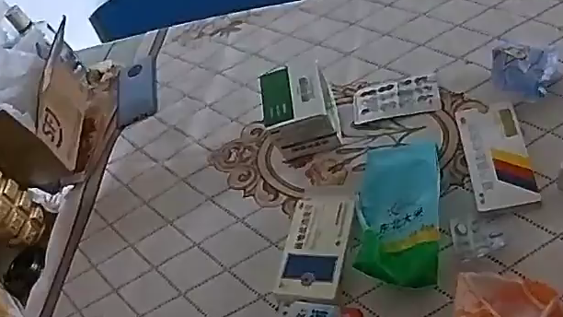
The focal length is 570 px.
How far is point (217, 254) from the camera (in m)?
0.67
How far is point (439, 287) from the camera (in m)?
0.53
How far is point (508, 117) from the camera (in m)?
0.59
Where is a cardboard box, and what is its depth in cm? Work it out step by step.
Location: (297, 103)
Endpoints: (283, 65), (313, 154)
Size in the image = √((313 - 283)² + (154 - 65)²) = 94 px
Physical size ≈ 11.3 cm
Distance from the camera = focal length · physical size / size in the image = 570 · 11.3 / 94 = 68.5 cm
